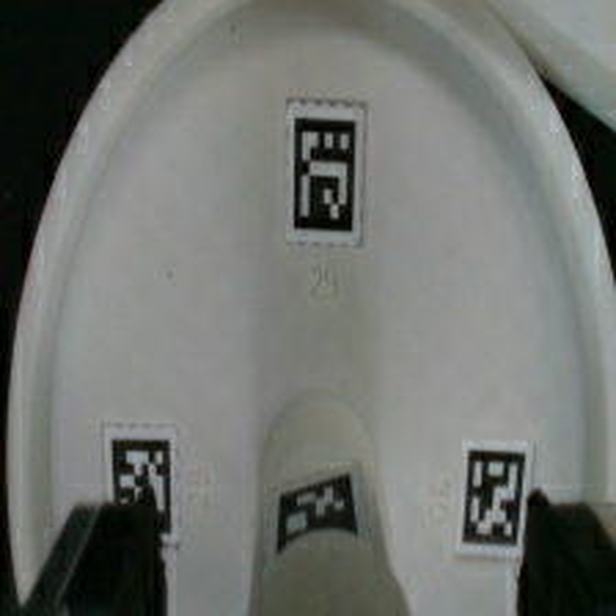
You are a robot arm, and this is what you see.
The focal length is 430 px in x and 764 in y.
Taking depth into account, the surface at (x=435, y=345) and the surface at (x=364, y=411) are 28 millimeters apart.
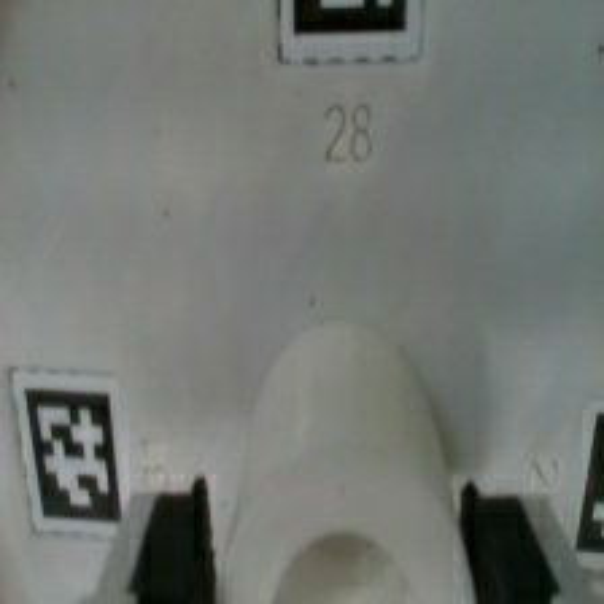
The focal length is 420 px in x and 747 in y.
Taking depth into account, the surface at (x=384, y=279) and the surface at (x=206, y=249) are 37 millimeters apart.
